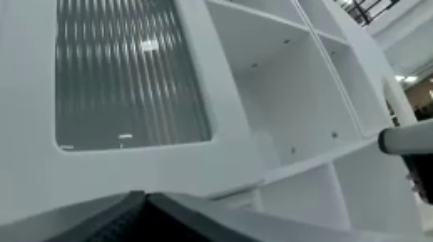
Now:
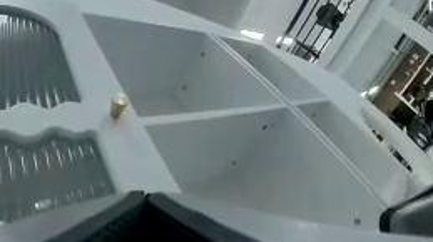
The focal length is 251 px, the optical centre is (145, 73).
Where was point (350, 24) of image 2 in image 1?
[410, 2]
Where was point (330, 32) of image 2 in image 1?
[389, 3]
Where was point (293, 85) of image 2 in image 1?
[322, 21]
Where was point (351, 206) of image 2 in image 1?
[334, 122]
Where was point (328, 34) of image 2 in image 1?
[386, 4]
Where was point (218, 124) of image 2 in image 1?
[251, 19]
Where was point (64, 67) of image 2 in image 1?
out of view
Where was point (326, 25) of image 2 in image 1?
out of view
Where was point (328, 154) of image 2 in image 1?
[329, 76]
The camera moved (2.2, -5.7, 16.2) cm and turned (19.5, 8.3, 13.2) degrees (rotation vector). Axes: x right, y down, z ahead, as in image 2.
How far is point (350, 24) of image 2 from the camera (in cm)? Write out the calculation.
Same point in image 1: (410, 2)
Lens distortion: too large to triangulate
Estimated depth ≈ 342.8 cm
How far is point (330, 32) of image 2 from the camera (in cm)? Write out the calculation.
Same point in image 1: (389, 3)
Lens distortion: too large to triangulate
Estimated depth ≈ 470.5 cm
